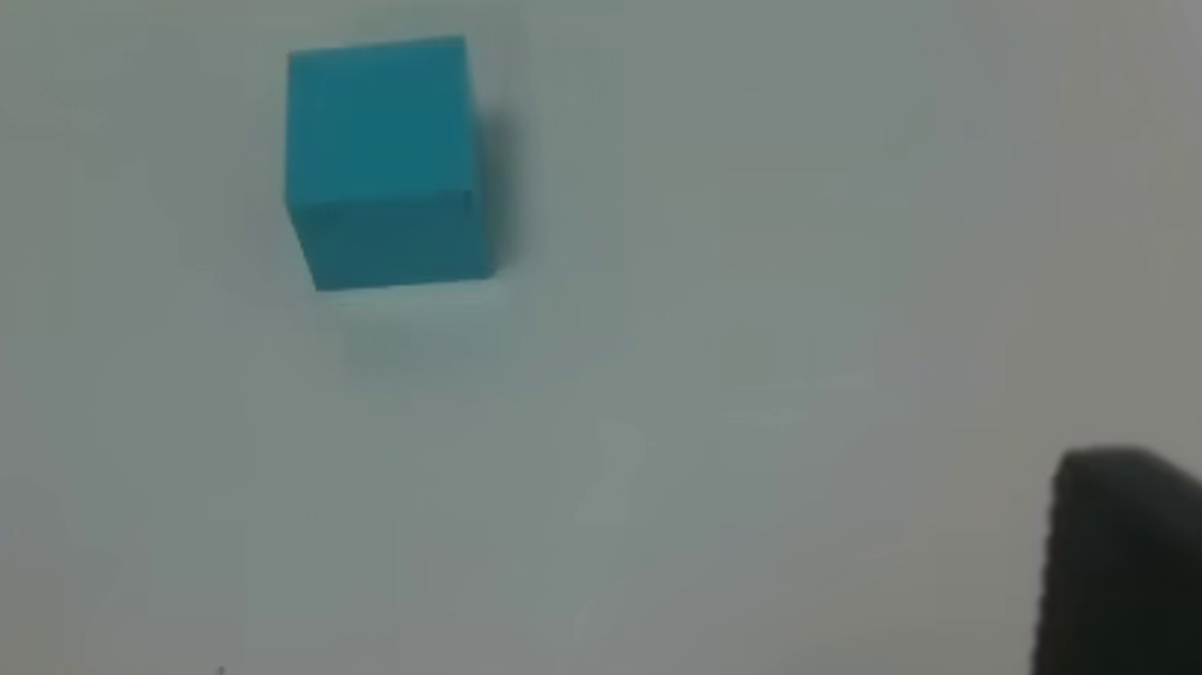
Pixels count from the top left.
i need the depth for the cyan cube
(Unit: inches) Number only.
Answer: 15.2
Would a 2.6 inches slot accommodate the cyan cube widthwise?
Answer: Yes
